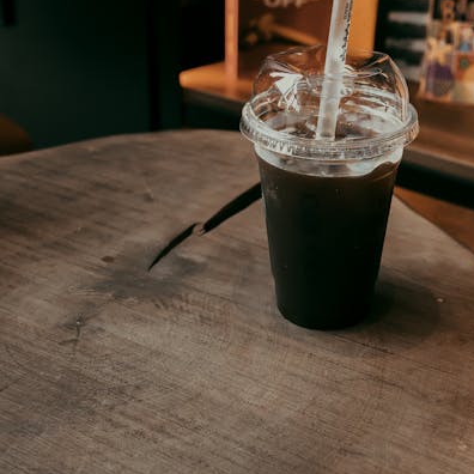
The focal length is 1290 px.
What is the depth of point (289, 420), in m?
0.687
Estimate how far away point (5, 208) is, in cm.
89.5
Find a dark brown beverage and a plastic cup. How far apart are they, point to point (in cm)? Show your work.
Dark brown beverage: at (326, 241), depth ≈ 74.4 cm
Plastic cup: at (327, 178), depth ≈ 72.6 cm
Difference across the image ≈ 3.6 cm
Depth difference = 74.4 - 72.6 = 1.8 cm
Straight-line distance = √(difference across the image² + depth difference²) = √(3.6² + 1.8²) = 4.0 cm
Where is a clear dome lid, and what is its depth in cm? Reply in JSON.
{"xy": [358, 107], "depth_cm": 77.0}
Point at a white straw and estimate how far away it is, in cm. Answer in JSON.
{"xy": [338, 34], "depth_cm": 72.2}
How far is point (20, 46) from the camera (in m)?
1.544
